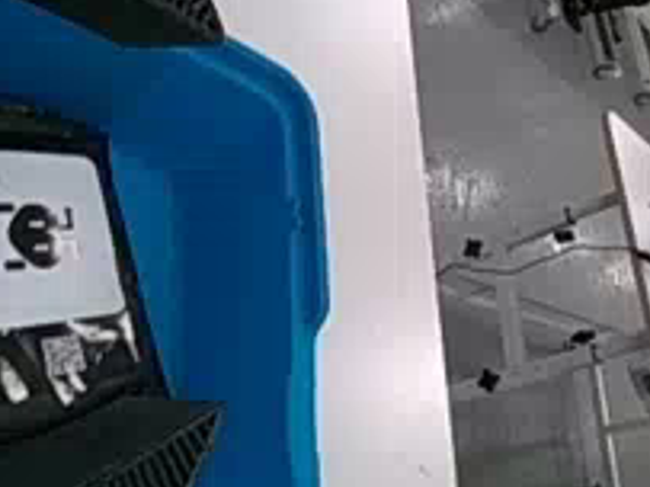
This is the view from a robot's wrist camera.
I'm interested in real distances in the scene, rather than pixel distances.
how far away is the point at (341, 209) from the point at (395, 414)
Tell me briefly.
Around 0.134 meters.
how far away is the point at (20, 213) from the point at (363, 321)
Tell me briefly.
Around 0.216 meters.
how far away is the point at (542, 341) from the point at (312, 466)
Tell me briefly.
Around 1.970 meters.
